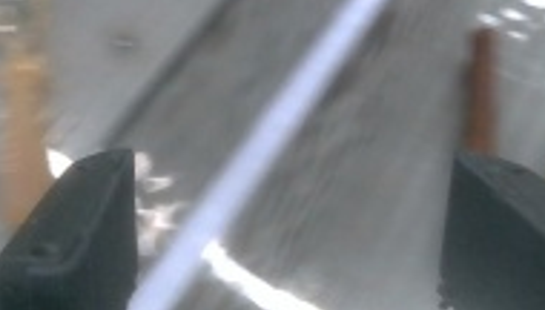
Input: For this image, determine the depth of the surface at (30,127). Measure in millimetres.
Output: About 259 mm.
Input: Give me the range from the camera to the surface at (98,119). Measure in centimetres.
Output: Close to 26.2 cm.
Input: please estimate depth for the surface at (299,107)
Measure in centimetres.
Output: Roughly 26.0 cm.
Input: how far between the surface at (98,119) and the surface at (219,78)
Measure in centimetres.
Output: Roughly 7.9 cm.
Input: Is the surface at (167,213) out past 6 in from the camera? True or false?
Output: true
